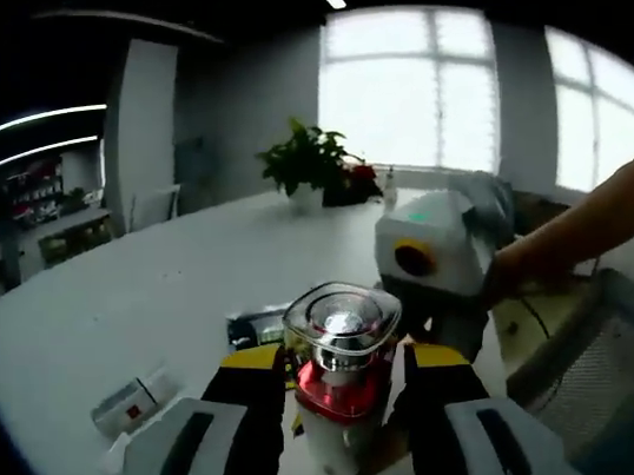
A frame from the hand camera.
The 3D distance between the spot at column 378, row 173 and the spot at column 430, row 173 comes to 711 millimetres.
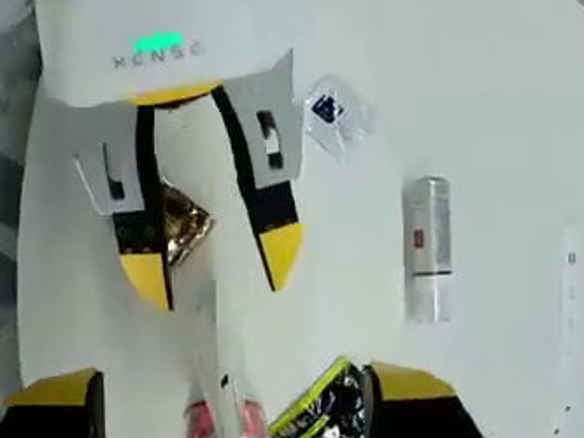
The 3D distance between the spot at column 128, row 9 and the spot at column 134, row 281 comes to 136 millimetres.
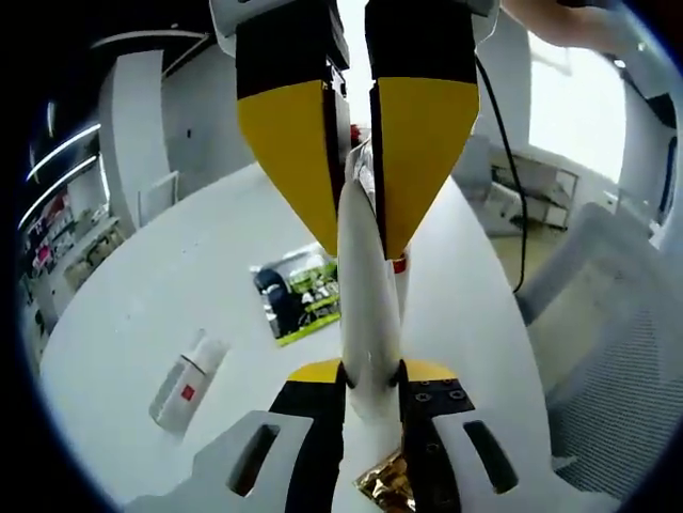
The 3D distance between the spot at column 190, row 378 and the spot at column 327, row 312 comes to 170 millimetres.
